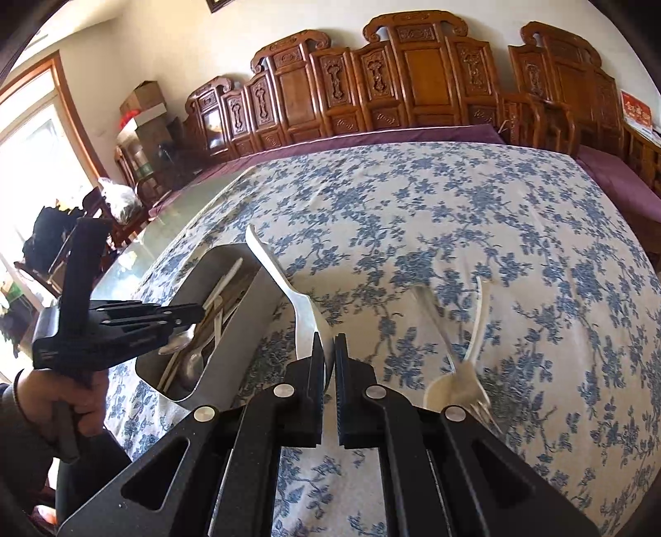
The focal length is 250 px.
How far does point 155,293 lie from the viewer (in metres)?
0.41

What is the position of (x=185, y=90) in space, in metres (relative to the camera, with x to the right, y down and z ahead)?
(-1.106, -1.454, 1.323)

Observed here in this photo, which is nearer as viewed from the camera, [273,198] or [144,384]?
[144,384]

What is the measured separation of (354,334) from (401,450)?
0.19m

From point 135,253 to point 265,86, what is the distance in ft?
4.02

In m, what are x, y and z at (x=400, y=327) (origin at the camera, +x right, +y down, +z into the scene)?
(0.068, 0.046, 0.235)

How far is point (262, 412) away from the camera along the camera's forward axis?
0.217ft

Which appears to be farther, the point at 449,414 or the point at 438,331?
the point at 438,331

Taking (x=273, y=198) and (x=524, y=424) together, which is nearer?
(x=524, y=424)

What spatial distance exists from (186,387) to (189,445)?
24.8 cm

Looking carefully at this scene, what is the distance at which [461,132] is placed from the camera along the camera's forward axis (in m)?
0.84

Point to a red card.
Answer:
(636, 110)

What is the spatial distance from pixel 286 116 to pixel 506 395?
61.36 inches

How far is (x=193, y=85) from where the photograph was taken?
1.28 meters

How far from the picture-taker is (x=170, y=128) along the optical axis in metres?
1.54

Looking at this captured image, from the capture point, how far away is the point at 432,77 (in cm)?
84.3

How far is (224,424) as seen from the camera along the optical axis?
6.6cm

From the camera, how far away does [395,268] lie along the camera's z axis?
290 millimetres
